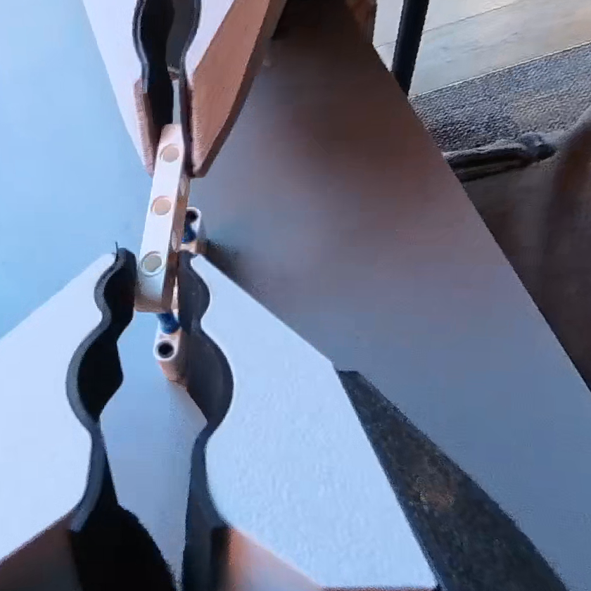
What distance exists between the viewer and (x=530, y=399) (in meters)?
0.17

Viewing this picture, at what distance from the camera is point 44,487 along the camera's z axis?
0.224ft

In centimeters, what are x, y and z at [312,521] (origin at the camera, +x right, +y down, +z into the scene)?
(0.1, 2.9, 7.3)

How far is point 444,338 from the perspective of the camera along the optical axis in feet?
0.59

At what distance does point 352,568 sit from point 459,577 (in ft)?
0.04

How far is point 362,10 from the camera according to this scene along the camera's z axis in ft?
3.00

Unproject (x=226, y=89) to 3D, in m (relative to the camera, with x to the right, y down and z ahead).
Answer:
(-0.019, -0.053, 0.148)

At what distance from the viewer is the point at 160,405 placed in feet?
0.55

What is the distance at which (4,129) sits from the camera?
0.755 ft

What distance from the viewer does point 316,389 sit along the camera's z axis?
0.314 ft

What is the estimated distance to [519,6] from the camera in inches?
54.35

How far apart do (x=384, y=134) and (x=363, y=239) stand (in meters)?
0.05

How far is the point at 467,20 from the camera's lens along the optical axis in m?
1.36

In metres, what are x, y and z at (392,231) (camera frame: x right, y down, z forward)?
(0.029, -0.020, 0.200)
